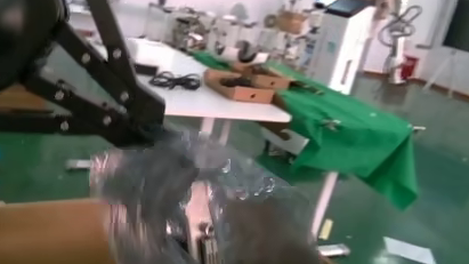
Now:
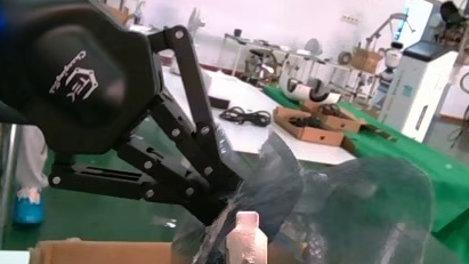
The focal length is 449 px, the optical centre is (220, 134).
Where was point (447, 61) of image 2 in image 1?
[366, 16]
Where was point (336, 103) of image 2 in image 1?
[264, 62]
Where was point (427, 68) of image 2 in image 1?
[348, 23]
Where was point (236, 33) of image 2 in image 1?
[161, 2]
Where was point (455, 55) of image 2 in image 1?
[373, 10]
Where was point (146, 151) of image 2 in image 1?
[56, 82]
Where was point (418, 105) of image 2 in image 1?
[342, 60]
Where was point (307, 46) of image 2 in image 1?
[233, 11]
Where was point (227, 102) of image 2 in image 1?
[155, 68]
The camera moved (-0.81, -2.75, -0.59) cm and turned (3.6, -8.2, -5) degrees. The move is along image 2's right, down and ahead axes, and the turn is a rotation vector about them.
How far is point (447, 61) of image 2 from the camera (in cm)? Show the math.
In image 1: (366, 16)
Lens distortion: small
Without the rotation = (366, 16) rotated by (-3.6, 8.2, 5) degrees = (448, 56)
Parallax in y = 56 - 61 = -5 px, too small to triangulate
Depth by eye ≈ 289.2 cm
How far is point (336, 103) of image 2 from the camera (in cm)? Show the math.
In image 1: (264, 62)
Lens distortion: small
Without the rotation = (264, 62) rotated by (-3.6, 8.2, 5) degrees = (335, 96)
Parallax in y = 96 - 103 = -7 px, too small to triangulate
Depth by eye ≈ 220.3 cm
